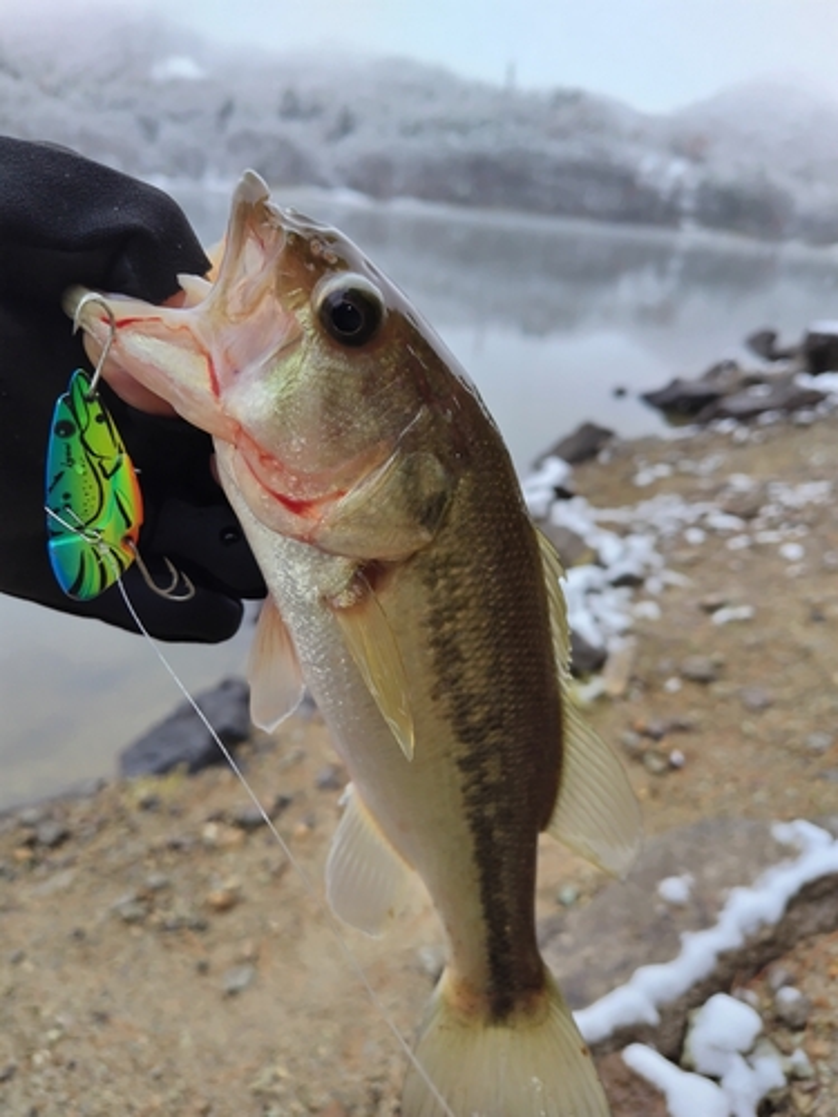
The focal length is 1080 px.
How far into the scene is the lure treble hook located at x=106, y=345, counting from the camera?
26.7 centimetres
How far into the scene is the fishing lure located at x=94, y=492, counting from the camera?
30.0 centimetres
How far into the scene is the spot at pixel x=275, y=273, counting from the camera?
27.0 centimetres
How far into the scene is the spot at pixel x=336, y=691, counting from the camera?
31.4 centimetres
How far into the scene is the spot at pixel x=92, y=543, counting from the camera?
30.1 centimetres
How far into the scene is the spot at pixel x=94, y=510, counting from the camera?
30.1 centimetres
